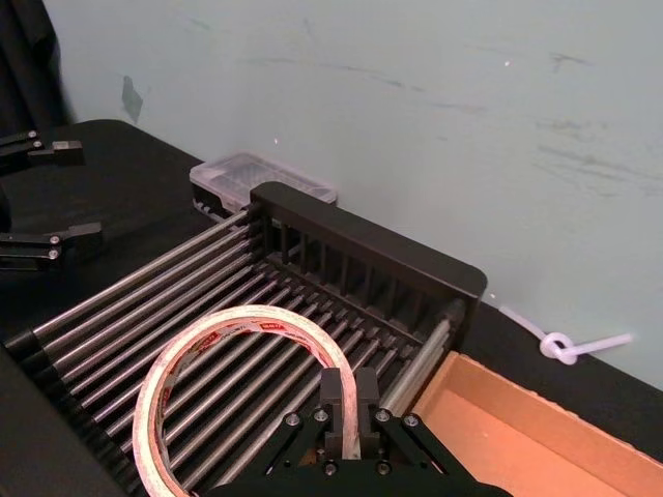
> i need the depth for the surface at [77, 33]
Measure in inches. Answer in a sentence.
The camera is separated from the surface at [77, 33] by 26.9 in.
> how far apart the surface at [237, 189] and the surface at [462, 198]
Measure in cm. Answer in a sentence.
The 3D distance between the surface at [237, 189] and the surface at [462, 198] comes to 23.3 cm.
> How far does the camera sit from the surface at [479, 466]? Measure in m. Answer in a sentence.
The range from the camera to the surface at [479, 466] is 0.265 m.
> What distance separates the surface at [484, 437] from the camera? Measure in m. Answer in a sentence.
In this image, the depth of the surface at [484, 437] is roughly 0.281 m.
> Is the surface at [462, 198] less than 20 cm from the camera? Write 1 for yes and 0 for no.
0
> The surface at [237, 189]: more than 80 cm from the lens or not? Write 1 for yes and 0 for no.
0
